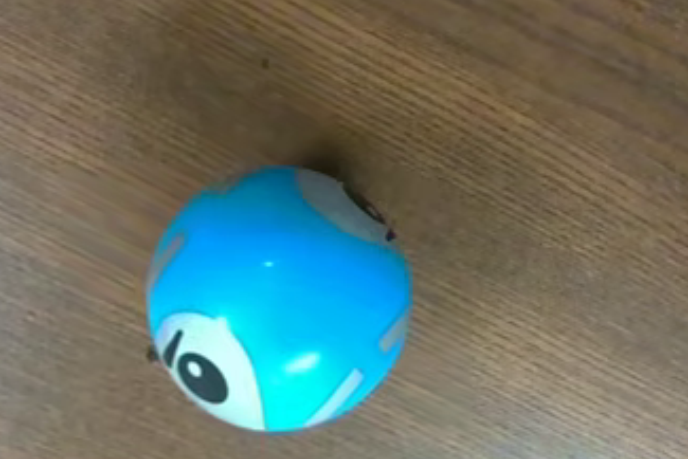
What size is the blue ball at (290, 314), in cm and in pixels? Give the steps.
Physical span ≈ 5.6 cm
Edge pixels: (181, 211), (372, 391)
Span in pixels = √((372 − 181)² + (391 − 211)²) = 262 px
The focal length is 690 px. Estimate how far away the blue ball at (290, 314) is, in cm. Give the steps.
Distance from the camera = focal length × physical span ÷ span in pixels = 690 × 5.6 ÷ 262 = 14.7 cm
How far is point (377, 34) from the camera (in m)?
0.18
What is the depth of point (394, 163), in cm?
18.8
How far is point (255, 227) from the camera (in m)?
0.14
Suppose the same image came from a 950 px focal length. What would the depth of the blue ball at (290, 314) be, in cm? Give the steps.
Distance from the camera = focal length × physical span ÷ span in pixels = 950 × 5.6 ÷ 262 = 20.3 cm
